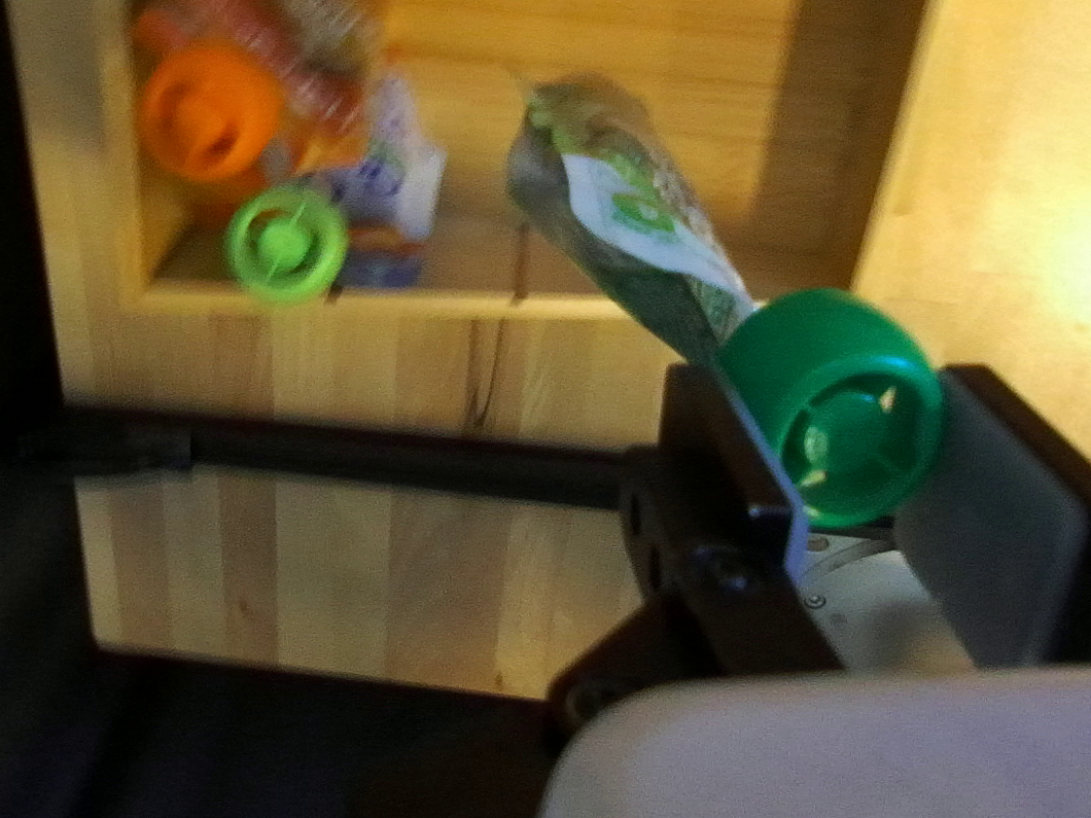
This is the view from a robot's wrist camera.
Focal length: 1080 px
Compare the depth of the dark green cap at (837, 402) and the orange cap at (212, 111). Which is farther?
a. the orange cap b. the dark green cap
a
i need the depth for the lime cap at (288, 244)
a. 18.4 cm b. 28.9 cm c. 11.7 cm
b
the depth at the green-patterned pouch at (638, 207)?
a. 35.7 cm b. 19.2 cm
b
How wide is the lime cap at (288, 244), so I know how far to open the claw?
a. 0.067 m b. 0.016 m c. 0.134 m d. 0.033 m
d
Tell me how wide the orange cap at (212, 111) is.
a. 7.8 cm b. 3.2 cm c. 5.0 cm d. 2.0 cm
b
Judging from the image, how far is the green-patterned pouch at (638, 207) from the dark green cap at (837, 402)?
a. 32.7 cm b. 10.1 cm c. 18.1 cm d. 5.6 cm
d
